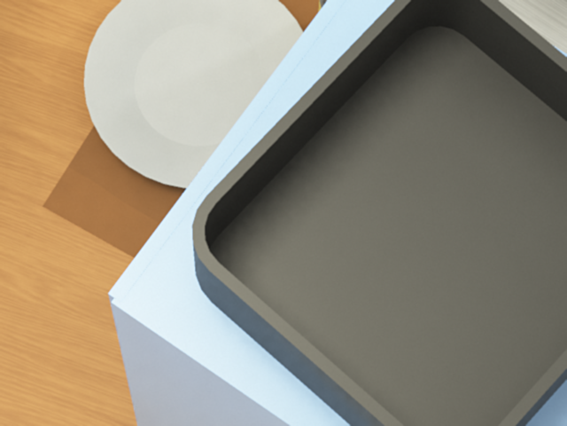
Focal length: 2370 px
Input: Next, the distance between the surface at (171, 130) and the surface at (414, 175). No need to be exact. Write numbers in words.
Output: Two feet
Input: Which of the plate at (181, 77) or the surface at (414, 175) is the shorter distance from the camera?
Output: The surface at (414, 175)
Input: Determine whether the surface at (458, 121) or the surface at (129, 35) is closer to the camera.
Output: The surface at (458, 121)
